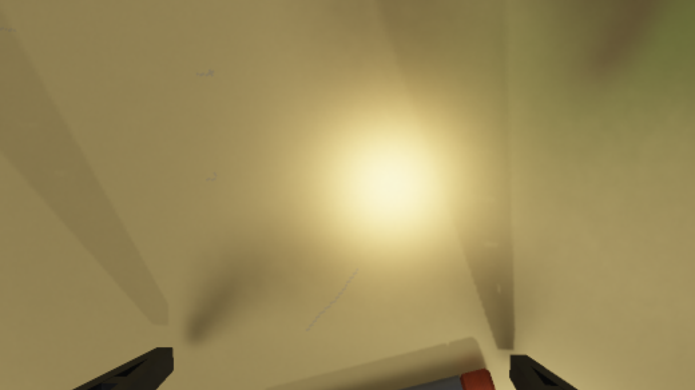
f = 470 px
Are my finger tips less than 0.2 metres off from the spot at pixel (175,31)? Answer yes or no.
Yes
